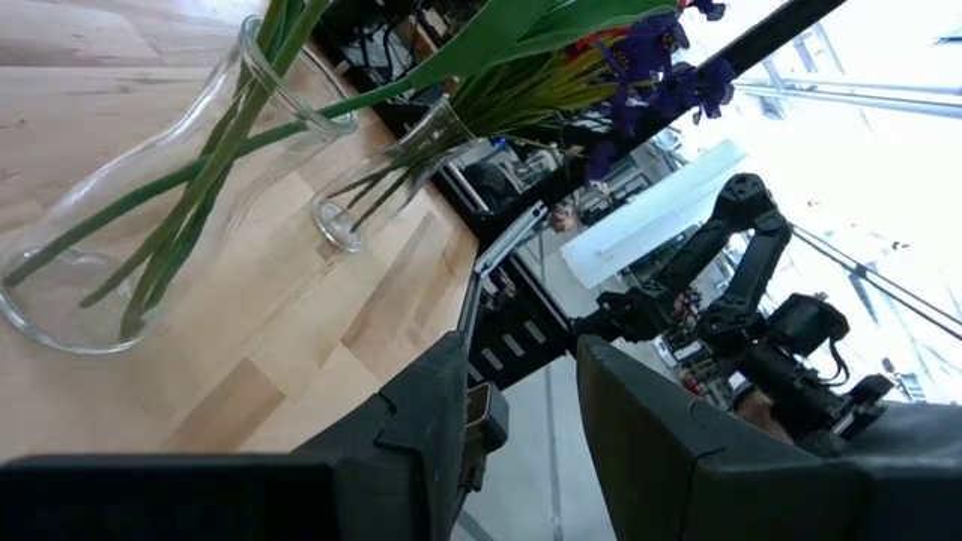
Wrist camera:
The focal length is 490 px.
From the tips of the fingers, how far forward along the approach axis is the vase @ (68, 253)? ~71 millimetres.
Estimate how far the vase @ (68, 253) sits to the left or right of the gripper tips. Left: 163 millimetres.
